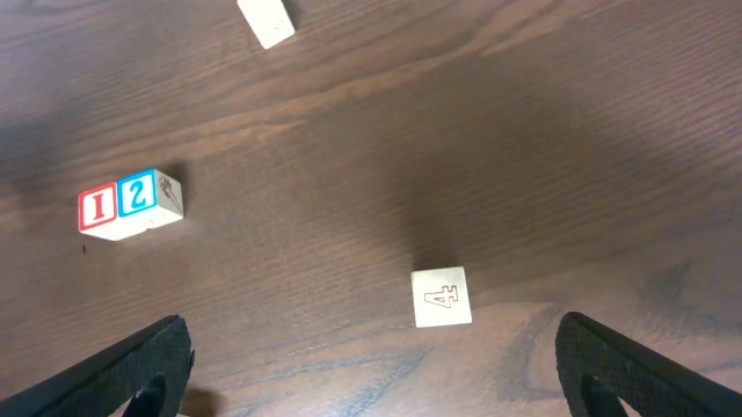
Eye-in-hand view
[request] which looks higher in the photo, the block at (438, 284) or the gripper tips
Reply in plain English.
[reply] The block at (438, 284) is higher in the photo.
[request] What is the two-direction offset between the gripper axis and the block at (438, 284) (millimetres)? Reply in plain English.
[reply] You'd move 38 mm to the right and 53 mm down.
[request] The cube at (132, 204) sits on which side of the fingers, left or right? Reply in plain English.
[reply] For the cube at (132, 204), it's left.
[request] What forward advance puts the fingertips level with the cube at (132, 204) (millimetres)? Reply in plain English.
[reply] Approximately 159 mm.
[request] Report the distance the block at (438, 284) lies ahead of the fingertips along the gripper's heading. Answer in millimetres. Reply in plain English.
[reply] 98 mm from the fingertips.
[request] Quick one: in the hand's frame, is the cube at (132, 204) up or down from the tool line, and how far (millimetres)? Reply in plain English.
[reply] The gripper's vertical error to the cube at (132, 204), expressed in its own frame, is 33 mm down.
